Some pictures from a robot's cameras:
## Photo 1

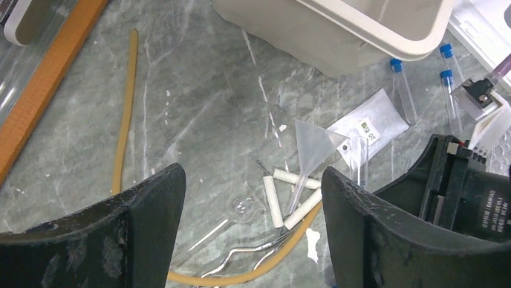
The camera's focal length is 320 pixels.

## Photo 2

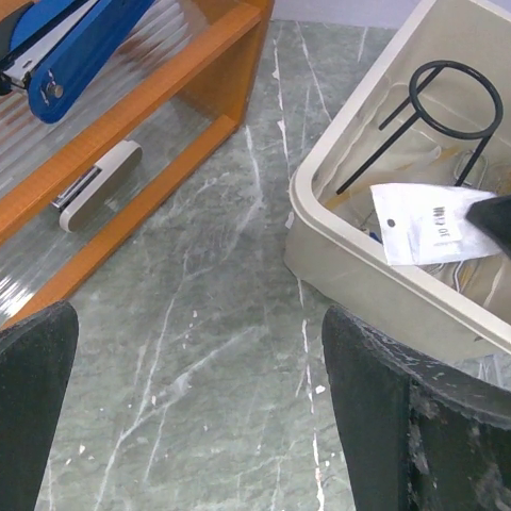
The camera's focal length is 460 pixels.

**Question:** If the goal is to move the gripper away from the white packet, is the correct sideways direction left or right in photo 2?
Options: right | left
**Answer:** left

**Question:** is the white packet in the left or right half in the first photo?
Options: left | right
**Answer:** right

